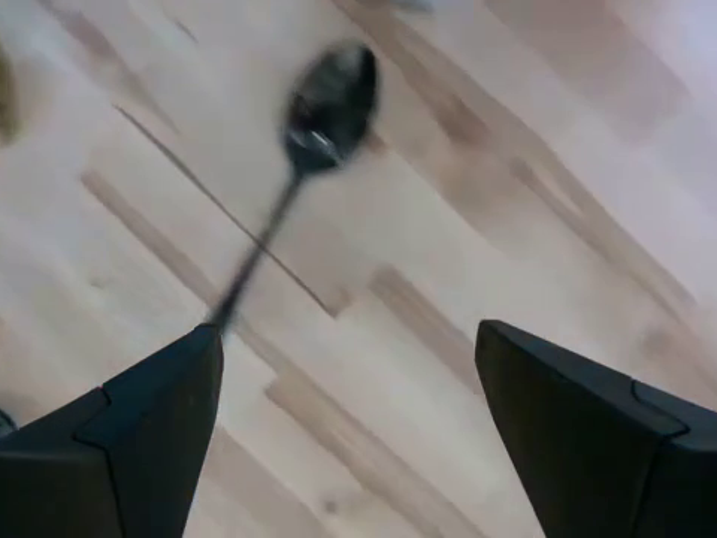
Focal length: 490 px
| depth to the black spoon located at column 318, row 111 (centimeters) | 24.0 |
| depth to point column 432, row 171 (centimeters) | 26.5 |
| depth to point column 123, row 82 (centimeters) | 25.2 |
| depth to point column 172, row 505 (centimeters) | 7.6 |
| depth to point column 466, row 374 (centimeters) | 27.3 |
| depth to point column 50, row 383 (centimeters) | 25.9 |
